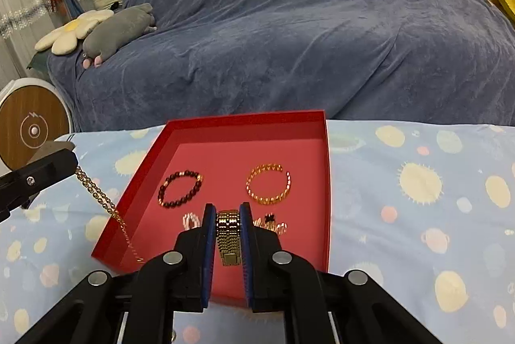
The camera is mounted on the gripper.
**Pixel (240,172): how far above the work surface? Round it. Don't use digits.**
Zero inches

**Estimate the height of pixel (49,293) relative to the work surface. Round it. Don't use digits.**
Zero inches

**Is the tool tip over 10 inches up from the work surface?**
No

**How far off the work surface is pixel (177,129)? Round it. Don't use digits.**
One inch

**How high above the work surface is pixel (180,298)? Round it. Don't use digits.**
Seven inches

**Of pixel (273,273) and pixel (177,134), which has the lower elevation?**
Pixel (177,134)

